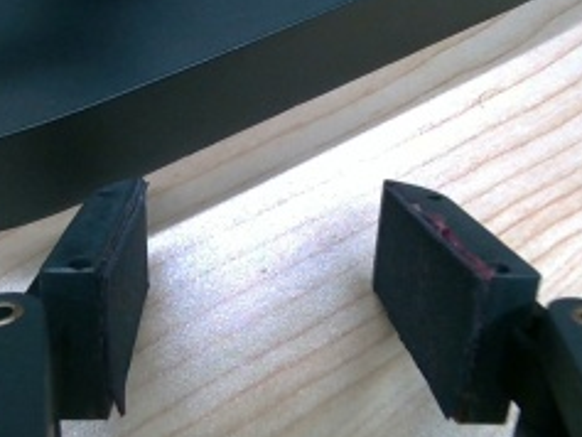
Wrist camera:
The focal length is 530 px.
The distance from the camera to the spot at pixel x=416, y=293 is 8.6 centimeters.
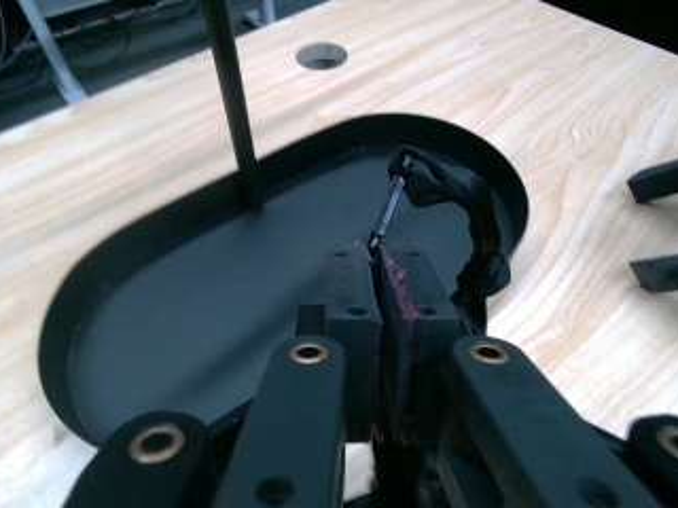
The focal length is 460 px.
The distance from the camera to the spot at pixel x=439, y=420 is 8.0 centimeters.
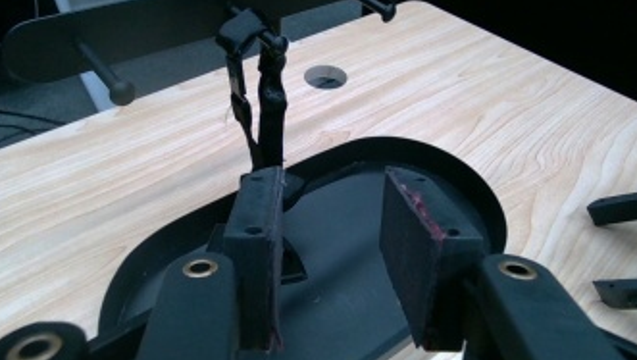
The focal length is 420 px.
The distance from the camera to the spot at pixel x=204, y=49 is 173.4 centimeters.
